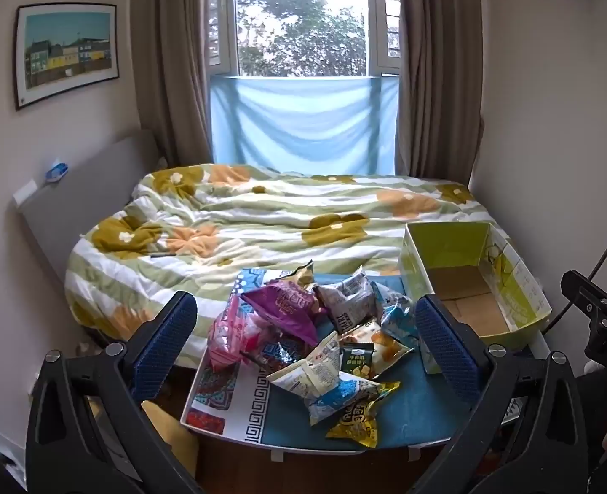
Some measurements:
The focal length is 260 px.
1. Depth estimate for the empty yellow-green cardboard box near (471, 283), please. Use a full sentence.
The distance between the lens and the empty yellow-green cardboard box near (471, 283) is 0.547 m.
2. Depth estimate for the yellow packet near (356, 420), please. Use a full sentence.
The distance between the lens and the yellow packet near (356, 420) is 0.302 m.
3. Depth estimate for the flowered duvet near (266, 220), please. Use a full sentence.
The distance between the lens and the flowered duvet near (266, 220) is 1.130 m.
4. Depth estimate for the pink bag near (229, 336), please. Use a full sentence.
The distance between the lens and the pink bag near (229, 336) is 0.395 m.
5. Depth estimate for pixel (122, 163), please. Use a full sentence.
The distance between the lens and pixel (122, 163) is 1.106 m.
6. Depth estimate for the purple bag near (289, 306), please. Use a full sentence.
The distance between the lens and the purple bag near (289, 306) is 0.411 m.
